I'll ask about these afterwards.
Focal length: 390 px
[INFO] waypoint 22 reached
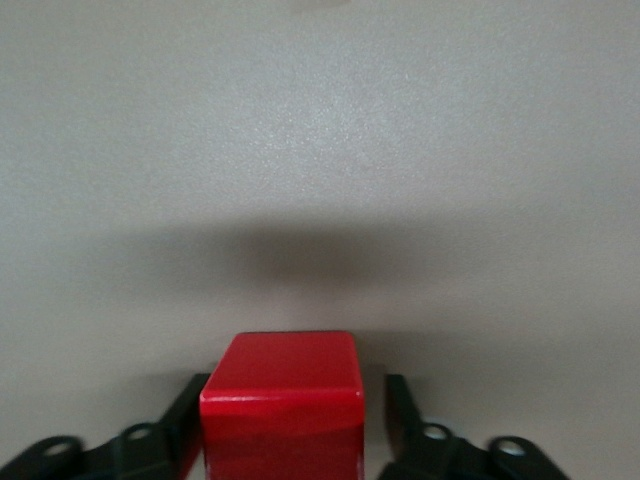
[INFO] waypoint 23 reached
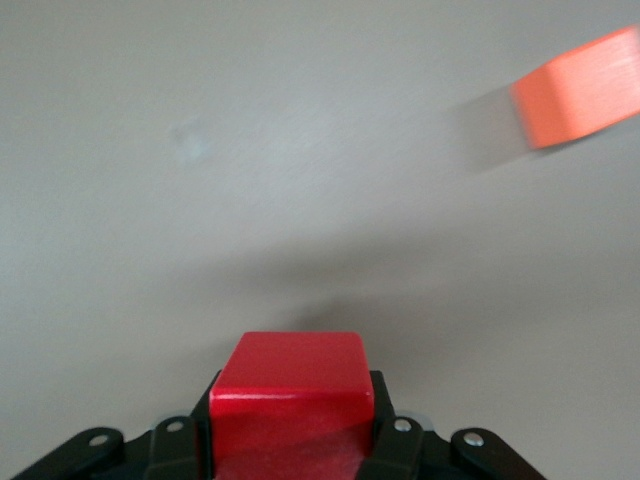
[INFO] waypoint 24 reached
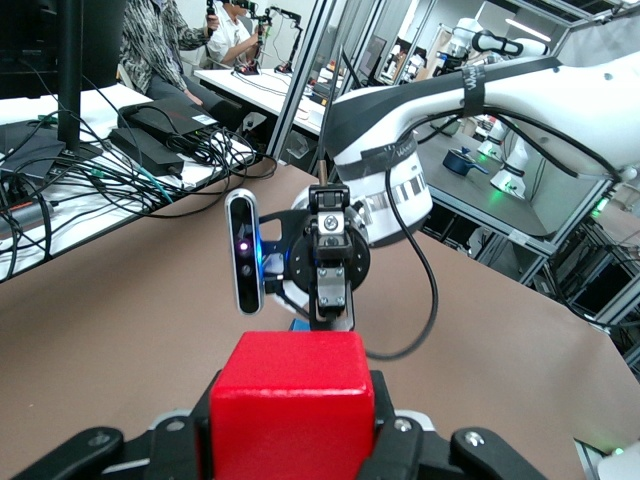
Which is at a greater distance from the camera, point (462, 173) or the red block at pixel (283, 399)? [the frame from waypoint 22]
point (462, 173)

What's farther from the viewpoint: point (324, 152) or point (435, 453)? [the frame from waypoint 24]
point (324, 152)

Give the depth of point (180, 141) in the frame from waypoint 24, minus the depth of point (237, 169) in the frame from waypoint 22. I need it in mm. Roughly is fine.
897 mm

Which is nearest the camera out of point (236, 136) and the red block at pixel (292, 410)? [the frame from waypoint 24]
the red block at pixel (292, 410)

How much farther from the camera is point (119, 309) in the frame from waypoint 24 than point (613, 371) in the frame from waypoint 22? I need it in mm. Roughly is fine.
404 mm

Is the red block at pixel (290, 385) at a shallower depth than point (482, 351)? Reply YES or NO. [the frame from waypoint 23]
YES

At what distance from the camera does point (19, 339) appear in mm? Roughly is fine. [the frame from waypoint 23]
281 mm

